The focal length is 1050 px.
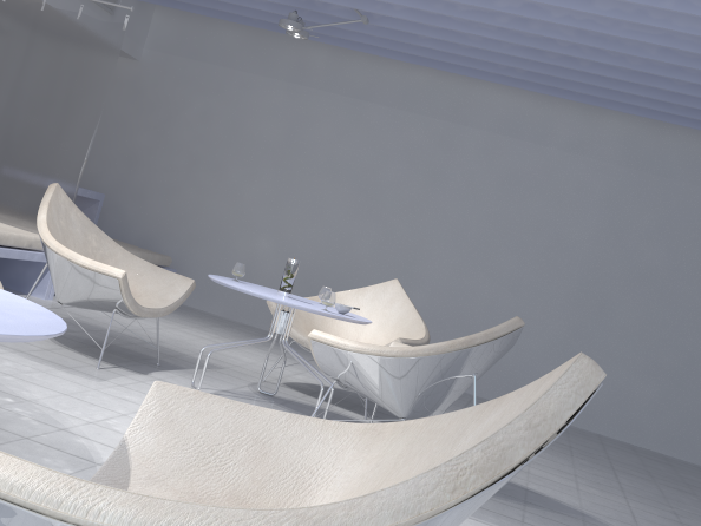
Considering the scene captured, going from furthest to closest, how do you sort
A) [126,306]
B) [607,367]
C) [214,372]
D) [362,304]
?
[607,367] > [362,304] > [214,372] > [126,306]

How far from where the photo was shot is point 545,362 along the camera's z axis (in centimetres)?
862

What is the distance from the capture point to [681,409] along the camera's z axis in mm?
8415

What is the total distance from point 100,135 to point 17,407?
6.27 meters

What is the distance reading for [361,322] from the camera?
4.87 m

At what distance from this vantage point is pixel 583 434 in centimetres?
812

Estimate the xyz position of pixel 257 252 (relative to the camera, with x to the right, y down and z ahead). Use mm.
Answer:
(-810, -87, 9097)

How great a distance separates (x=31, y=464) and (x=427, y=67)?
803cm

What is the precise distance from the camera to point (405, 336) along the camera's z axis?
237 inches

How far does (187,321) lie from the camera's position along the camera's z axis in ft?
25.8

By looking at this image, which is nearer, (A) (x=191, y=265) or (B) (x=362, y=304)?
(B) (x=362, y=304)

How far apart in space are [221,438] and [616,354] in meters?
7.01

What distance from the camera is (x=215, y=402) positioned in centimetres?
199

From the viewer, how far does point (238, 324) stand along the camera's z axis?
882cm

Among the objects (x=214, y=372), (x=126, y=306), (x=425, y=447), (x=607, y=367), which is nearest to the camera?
(x=425, y=447)

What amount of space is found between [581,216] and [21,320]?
726 cm

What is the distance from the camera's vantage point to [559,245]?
8.64 metres

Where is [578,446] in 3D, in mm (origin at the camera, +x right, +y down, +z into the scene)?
(1541, 1244, 7250)

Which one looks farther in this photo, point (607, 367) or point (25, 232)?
point (607, 367)

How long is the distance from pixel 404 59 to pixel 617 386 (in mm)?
3117

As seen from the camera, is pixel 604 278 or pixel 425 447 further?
pixel 604 278

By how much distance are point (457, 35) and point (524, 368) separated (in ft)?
9.33
